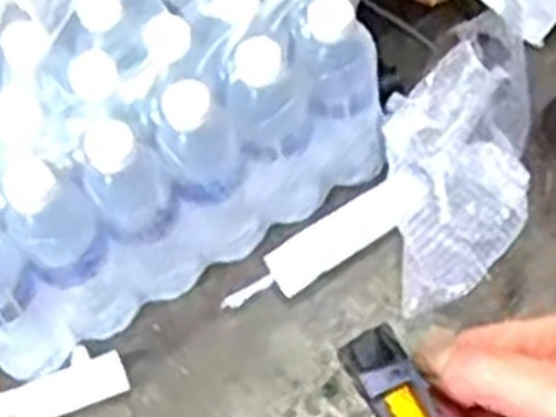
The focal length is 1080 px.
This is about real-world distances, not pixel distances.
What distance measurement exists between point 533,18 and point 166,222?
40.1 cm

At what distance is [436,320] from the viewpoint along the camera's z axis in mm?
889

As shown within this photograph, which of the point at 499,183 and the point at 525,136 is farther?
the point at 525,136

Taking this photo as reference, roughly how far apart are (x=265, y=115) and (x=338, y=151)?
4.14 inches

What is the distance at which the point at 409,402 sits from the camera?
40.0cm

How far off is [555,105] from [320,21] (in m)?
0.282

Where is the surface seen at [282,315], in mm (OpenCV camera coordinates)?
(4, 91, 922)

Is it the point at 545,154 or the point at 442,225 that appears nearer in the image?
the point at 442,225

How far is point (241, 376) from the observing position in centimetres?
88.2

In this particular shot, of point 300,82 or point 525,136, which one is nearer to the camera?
point 300,82

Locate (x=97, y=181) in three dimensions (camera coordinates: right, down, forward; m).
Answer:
(-0.131, -0.020, 0.789)

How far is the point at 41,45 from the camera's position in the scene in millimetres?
801

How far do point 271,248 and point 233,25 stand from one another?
220 mm

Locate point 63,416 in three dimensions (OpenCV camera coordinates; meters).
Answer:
(-0.172, 0.166, 0.882)

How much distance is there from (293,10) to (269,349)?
0.284m

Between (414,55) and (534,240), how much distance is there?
241 mm

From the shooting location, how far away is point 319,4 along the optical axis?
2.541 ft

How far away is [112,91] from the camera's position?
2.583 ft

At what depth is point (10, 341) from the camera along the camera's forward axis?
827mm

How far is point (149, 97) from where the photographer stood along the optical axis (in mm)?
771

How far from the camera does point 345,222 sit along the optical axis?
2.998ft
